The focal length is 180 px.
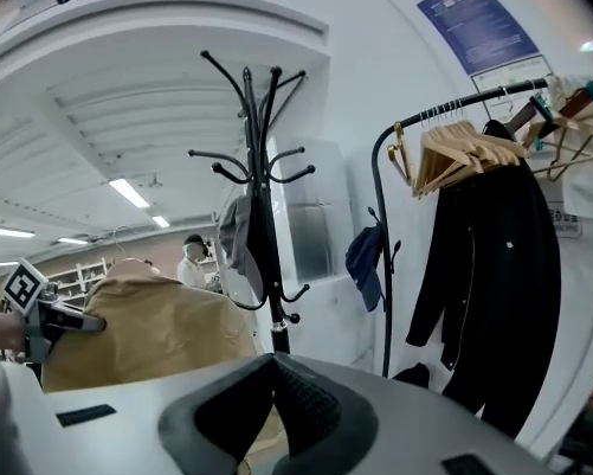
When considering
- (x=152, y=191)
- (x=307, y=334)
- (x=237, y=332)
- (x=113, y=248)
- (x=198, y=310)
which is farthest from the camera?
(x=113, y=248)

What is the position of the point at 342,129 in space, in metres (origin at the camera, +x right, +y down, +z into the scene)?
(0.274, -0.630, 0.986)

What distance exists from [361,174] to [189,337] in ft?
3.26

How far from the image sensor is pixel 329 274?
81.3 centimetres

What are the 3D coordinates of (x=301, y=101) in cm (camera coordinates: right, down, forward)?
(5.7, -107.0, 126.9)

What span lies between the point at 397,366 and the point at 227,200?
4117 millimetres

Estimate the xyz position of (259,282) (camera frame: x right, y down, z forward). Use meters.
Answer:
(-0.084, 0.104, 0.397)

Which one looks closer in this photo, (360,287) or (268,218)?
(268,218)

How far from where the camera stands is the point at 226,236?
46.5 centimetres

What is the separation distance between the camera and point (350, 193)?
0.99 metres

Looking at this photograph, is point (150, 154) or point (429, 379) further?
point (150, 154)

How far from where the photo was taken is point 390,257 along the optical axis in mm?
595

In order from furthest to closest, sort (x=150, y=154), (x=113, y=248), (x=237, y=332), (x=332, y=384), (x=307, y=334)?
(x=113, y=248)
(x=150, y=154)
(x=307, y=334)
(x=237, y=332)
(x=332, y=384)

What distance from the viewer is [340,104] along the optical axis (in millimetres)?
968

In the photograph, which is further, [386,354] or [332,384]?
[386,354]

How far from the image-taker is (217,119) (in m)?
1.64

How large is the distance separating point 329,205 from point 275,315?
1.898 feet

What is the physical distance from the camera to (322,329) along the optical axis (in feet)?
2.35

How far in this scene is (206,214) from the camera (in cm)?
515.1

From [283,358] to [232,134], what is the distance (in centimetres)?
245.0

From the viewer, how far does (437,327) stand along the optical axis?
60.8cm

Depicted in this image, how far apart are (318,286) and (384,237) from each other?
0.32 m

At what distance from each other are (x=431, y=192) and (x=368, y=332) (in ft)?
2.45
